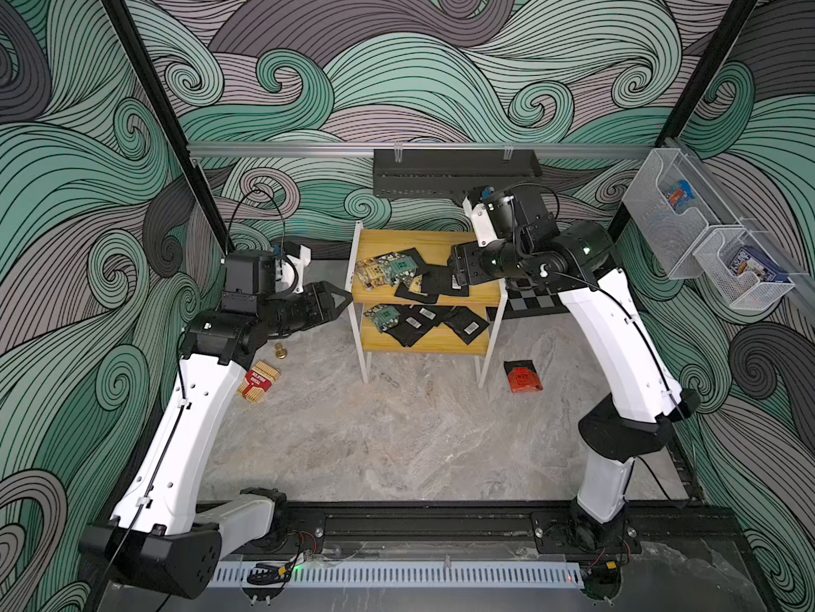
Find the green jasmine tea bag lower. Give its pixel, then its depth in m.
(384, 316), 0.886 m
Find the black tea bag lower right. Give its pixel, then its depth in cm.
(467, 324), 87.5 cm
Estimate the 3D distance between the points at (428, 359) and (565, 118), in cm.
68.9
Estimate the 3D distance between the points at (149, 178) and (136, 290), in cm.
25.8
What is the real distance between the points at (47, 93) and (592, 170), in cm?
116.8
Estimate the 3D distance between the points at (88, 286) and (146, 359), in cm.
22.4
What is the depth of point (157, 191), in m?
0.892
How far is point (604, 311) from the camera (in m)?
0.431
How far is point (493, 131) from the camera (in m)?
0.958
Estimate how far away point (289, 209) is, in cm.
113.9
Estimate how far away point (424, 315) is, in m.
0.887
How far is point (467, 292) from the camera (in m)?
0.708
